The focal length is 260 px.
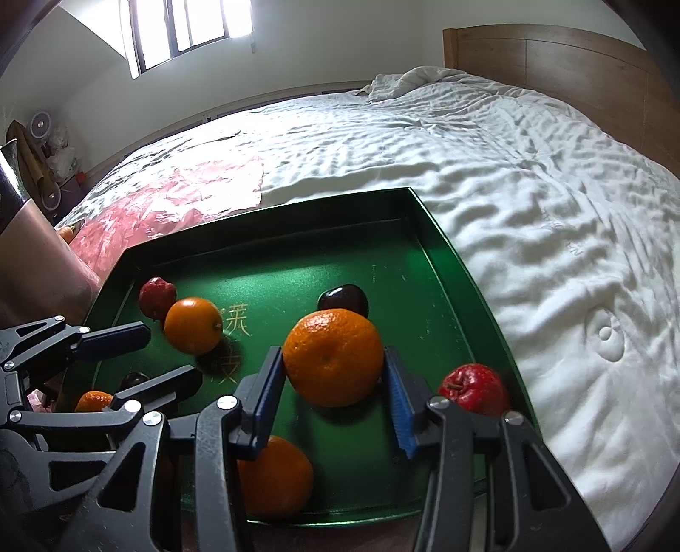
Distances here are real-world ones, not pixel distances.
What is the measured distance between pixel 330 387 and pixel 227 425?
0.151 ft

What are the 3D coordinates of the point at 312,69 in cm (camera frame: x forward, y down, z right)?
(134.1, -147.8, -13.9)

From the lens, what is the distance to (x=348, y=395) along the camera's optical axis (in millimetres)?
102

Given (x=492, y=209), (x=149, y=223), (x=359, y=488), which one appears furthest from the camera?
(x=149, y=223)

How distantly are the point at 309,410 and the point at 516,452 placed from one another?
0.335 ft

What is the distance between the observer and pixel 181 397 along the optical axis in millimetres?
111

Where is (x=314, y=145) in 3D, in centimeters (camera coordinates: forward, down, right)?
(41.8, -24.8, -3.3)

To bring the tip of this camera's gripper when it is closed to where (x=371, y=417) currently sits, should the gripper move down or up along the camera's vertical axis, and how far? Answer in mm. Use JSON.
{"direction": "down", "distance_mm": 31}

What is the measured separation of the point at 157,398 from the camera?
0.312 ft

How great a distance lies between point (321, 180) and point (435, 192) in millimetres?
130

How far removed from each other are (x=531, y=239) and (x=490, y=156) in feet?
0.694

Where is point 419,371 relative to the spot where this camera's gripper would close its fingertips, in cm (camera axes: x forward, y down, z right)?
(0.4, 1.1, 4.7)

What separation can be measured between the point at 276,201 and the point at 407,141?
252 millimetres

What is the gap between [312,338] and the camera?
0.108 m

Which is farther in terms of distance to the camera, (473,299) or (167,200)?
(167,200)

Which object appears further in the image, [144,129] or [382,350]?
[144,129]

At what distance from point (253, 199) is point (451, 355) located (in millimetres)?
246

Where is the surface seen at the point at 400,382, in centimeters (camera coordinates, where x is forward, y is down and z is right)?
(9.0, 3.6, 2.5)

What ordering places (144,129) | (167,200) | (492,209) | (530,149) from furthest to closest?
(144,129), (530,149), (167,200), (492,209)

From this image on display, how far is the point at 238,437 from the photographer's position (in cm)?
6.5

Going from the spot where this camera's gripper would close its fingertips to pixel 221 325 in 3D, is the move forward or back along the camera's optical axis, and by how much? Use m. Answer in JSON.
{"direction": "forward", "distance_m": 0.024}

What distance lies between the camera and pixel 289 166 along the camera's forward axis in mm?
355

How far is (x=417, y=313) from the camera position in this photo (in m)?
0.161

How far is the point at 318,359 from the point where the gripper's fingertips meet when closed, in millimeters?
27

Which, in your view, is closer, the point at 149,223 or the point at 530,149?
the point at 149,223

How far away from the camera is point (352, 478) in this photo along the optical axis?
0.098 meters

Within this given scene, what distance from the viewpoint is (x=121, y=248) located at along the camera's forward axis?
0.268 meters
